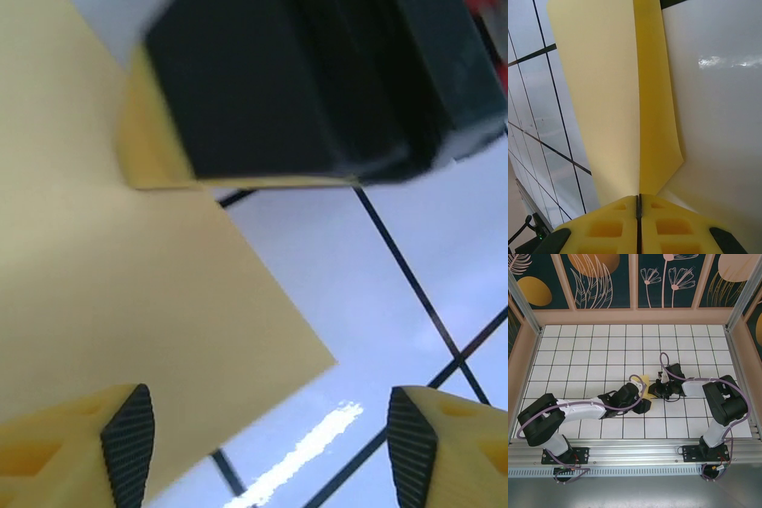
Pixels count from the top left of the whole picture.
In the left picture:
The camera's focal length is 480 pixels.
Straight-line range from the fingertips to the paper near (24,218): 9 centimetres.
